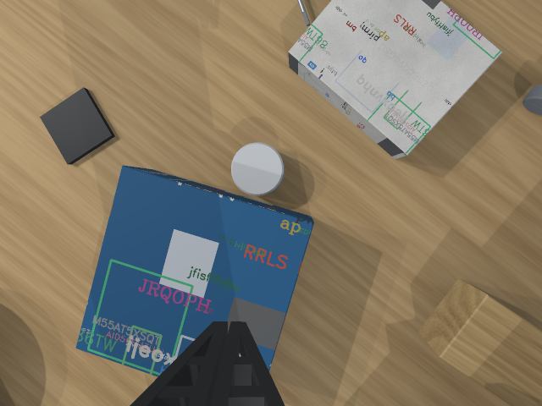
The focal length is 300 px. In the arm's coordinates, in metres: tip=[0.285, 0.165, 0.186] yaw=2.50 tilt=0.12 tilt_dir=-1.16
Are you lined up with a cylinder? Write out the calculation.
Cylinder: pixel (257, 169)
Spot straight below the gripper: (263, 259)
Gap right in the image ≈ -0.007 m
Gap up in the image ≈ 0.060 m
Image right, in the arm's axes = (cos(yaw), sin(yaw)) = (cos(2.50), sin(2.50)) = (-0.801, 0.598)
Image up, in the arm's axes = (-sin(yaw), cos(yaw)) = (-0.598, -0.801)
Move = gap right × image right + gap up × image up = -0.007 × (-0.801, 0.598) + 0.060 × (-0.598, -0.801) = (-0.030, -0.052) m
Goal = tip + move = (0.285, 0.165) + (-0.030, -0.052) = (0.255, 0.113) m
Distance to move = √((-0.030)² + (-0.052)²) = 0.060 m
Lined up (within 0.02 m)? 0.060 ≥ 0.02, so no
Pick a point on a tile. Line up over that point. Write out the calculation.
Tile: pixel (77, 126)
Spot straight below the gripper: (263, 259)
Gap right in the image ≈ -0.158 m
Gap up in the image ≈ 0.095 m
Image right, in the arm's axes = (cos(yaw), sin(yaw)) = (cos(2.50), sin(2.50)) = (-0.801, 0.598)
Image up, in the arm's axes = (-sin(yaw), cos(yaw)) = (-0.598, -0.801)
Move = gap right × image right + gap up × image up = -0.158 × (-0.801, 0.598) + 0.095 × (-0.598, -0.801) = (0.070, -0.171) m
Goal = tip + move = (0.285, 0.165) + (0.070, -0.171) = (0.355, -0.006) m
Distance to move = √(0.070² + (-0.171)²) = 0.185 m
Lined up before the move (within 0.02 m)? 0.185 ≥ 0.02, so no
